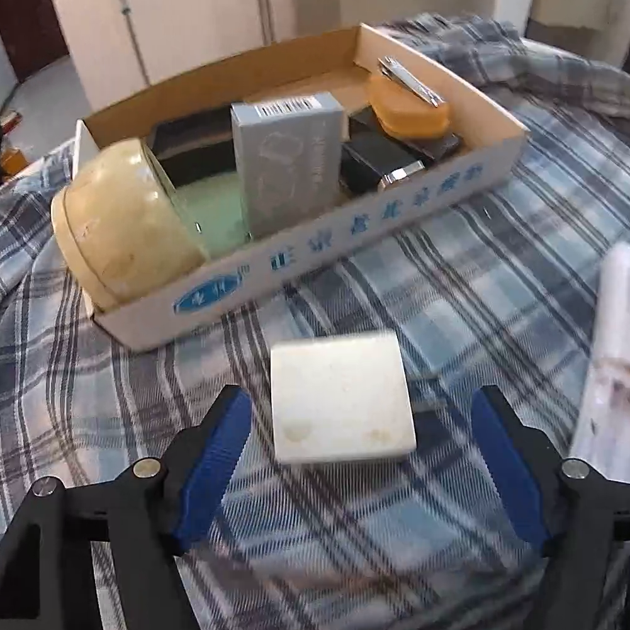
distance from camera to the white square block?
a. 0.132 m
b. 0.220 m

a

Looking at the white square block, how wide is it?
a. 0.048 m
b. 0.077 m

a

Which is the more distant of the cardboard box located at column 335, row 61 and the striped cloth?
a. the striped cloth
b. the cardboard box

b

